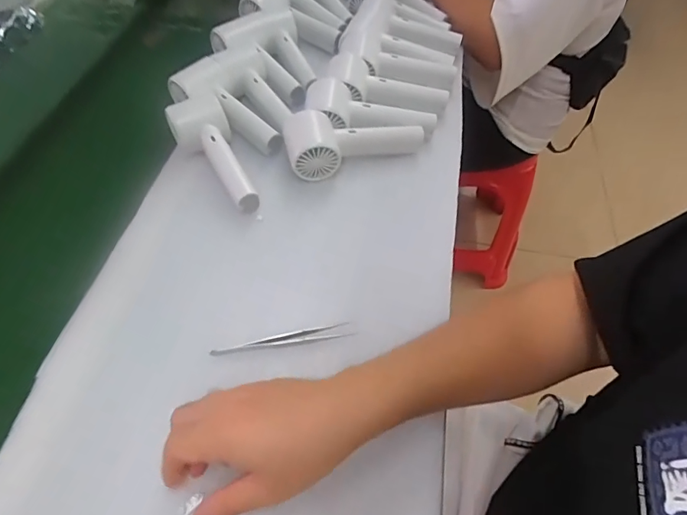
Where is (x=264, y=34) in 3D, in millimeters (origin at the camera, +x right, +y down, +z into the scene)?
(-102, -289, 587)

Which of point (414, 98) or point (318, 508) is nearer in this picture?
point (318, 508)

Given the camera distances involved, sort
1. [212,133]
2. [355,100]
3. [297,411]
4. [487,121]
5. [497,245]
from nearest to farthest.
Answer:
[297,411] → [212,133] → [355,100] → [487,121] → [497,245]

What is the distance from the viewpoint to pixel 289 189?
1.635ft

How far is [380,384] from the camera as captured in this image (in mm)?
307

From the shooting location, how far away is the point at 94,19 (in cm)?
70.7

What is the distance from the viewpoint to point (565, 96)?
2.783 feet

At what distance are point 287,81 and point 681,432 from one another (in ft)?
1.697

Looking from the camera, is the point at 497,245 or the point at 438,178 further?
the point at 497,245

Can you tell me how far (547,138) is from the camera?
0.907 meters

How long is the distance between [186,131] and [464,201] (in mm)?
1136

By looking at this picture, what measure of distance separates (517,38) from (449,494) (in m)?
0.632

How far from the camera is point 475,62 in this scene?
0.700 meters

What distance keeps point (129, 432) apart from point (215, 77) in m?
0.386

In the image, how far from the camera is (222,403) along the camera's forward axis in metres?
0.307

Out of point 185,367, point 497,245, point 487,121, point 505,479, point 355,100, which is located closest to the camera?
point 185,367

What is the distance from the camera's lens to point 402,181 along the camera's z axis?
0.528 metres

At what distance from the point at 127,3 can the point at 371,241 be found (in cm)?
58.8

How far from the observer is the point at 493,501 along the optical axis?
440mm

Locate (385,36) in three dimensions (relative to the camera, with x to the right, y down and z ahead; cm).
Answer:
(5.6, -29.7, 60.8)

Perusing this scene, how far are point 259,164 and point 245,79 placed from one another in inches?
4.60

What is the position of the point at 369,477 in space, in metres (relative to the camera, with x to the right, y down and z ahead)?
(0.020, 0.165, 0.340)

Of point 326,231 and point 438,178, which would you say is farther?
point 438,178
